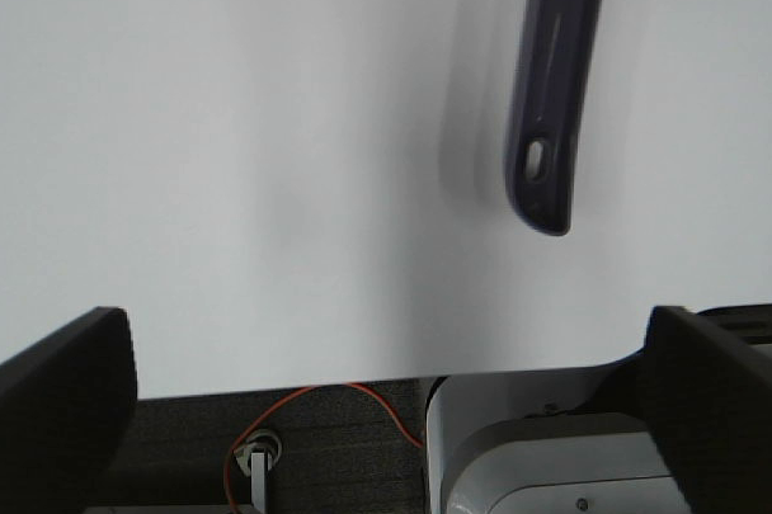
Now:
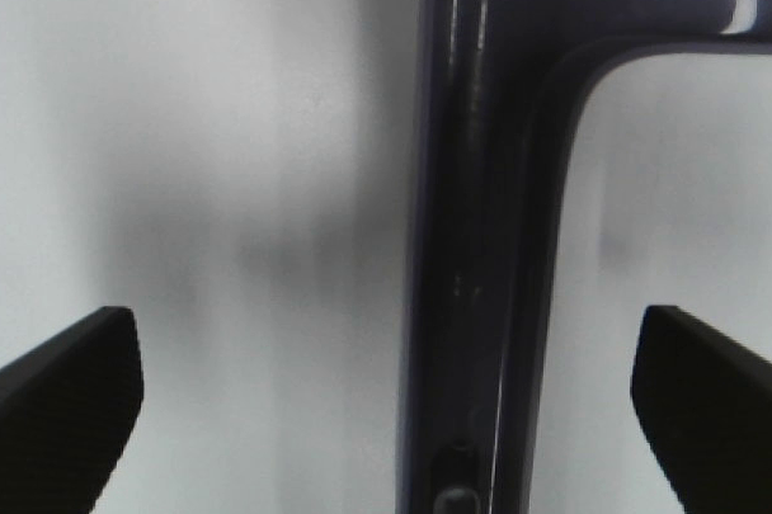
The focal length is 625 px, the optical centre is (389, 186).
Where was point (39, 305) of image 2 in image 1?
[288, 49]
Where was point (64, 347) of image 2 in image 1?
on the gripper
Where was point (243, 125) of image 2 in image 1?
out of view
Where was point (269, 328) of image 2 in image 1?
[416, 71]
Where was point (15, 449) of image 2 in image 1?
on the gripper
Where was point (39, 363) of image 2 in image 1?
on the gripper
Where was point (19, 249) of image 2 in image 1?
[282, 15]
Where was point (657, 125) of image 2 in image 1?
out of view
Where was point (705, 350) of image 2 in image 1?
on the gripper
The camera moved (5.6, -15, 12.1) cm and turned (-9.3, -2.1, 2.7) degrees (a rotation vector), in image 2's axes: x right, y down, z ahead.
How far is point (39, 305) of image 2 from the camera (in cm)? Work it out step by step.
In image 1: (288, 49)
Lens distortion: small
Corrected for the turn = (288, 49) rotated by (9.3, 2.1, -2.7) degrees = (298, -56)
Parallax in y = -56 − 305 = -361 px
Pixels from centre = -56 − 186 = -242 px
Depth = (focal length × move down − pixels from centre × move ahead) / parallax = (625 × (-15) − (-242) × 12.1) / (-361) = (-9375 − (-2928.2)) / (-361) = -6446.8 / (-361) = 17.9 cm
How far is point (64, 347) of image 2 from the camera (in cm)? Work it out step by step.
In image 1: it moves with the camera, so can't triangulate
Estimated depth ≈ 9.7 cm
